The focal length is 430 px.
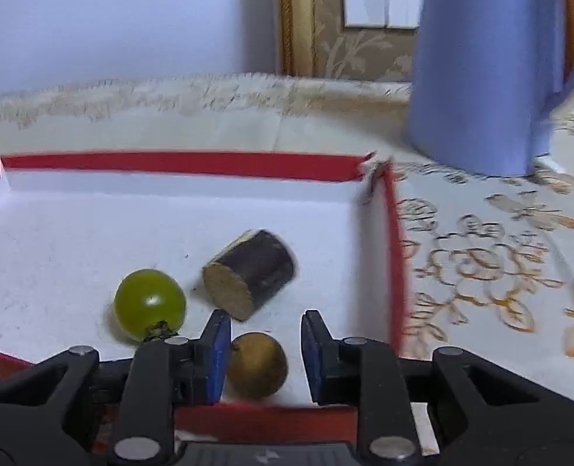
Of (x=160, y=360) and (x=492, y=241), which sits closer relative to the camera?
(x=160, y=360)

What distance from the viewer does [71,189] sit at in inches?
12.33

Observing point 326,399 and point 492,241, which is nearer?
point 326,399

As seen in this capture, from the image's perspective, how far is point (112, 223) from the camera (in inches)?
10.95

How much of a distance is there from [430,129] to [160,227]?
240 mm

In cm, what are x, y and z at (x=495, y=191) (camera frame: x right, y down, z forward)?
(16.5, -3.1, 31.6)

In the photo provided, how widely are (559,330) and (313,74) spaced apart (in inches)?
29.40

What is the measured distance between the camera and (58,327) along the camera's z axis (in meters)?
0.20

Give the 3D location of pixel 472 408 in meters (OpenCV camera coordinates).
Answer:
(0.032, 0.030, 0.066)

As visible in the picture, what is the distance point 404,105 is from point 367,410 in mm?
478

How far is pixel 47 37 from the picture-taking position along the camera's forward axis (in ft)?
2.67

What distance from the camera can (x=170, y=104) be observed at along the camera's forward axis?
50.5 cm

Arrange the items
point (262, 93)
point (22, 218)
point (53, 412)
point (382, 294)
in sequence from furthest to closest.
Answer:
point (262, 93), point (22, 218), point (382, 294), point (53, 412)

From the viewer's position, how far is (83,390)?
7.4 centimetres

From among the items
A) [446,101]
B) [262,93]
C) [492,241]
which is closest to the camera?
[492,241]

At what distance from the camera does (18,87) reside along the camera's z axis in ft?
2.83

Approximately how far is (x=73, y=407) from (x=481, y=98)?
343mm

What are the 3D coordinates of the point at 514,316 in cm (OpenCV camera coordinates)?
(12.0, 4.5, 20.5)

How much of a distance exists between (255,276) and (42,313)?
0.398ft

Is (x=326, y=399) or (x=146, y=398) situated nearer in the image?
(x=146, y=398)

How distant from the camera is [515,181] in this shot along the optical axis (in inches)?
13.10

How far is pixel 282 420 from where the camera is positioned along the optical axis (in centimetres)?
13.5

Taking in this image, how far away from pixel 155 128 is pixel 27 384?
0.41 m
